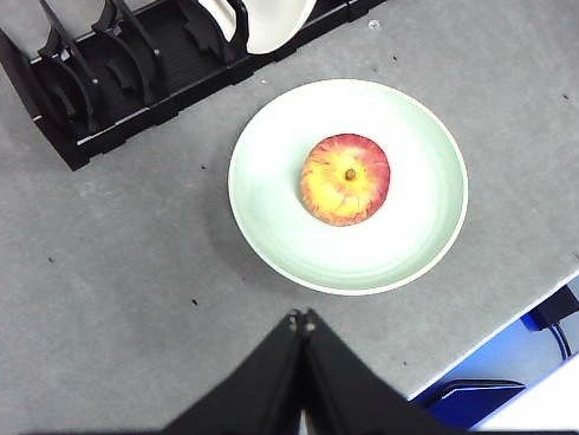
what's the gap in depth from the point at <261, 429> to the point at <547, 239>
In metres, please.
about 0.372 m

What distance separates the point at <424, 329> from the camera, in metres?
about 0.421 m

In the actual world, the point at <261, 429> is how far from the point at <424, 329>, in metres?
about 0.364 m

